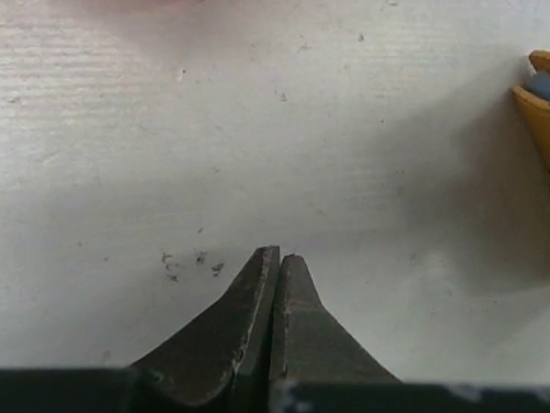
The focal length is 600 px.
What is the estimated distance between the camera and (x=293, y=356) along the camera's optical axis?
82 millimetres

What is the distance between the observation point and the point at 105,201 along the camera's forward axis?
0.644ft

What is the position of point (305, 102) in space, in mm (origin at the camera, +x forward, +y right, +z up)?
(219, 11, 38)

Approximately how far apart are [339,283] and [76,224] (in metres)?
0.10

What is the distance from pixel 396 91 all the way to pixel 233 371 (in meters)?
0.18

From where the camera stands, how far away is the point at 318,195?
0.22m

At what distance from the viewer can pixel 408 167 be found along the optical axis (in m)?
0.24

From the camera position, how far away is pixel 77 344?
0.20 meters

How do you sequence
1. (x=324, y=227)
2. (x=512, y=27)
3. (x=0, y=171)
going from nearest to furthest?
(x=0, y=171), (x=324, y=227), (x=512, y=27)

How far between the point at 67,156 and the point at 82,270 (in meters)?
0.04

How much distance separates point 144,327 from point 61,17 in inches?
4.09

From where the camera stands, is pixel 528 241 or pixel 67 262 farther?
pixel 528 241

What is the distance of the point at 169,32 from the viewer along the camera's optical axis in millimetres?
199

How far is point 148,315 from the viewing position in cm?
20.4

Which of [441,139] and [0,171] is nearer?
[0,171]

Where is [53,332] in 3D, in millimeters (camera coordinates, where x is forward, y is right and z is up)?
(193, -71, -40)

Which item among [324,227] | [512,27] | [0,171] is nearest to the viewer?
[0,171]

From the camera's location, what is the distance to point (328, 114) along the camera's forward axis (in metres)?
0.22

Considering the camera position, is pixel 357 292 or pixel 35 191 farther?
pixel 357 292

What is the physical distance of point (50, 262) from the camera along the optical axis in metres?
0.19

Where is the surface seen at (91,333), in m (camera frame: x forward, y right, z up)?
(0.198, -0.060, -0.042)

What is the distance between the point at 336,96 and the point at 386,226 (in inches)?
2.16

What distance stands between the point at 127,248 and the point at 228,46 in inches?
3.05
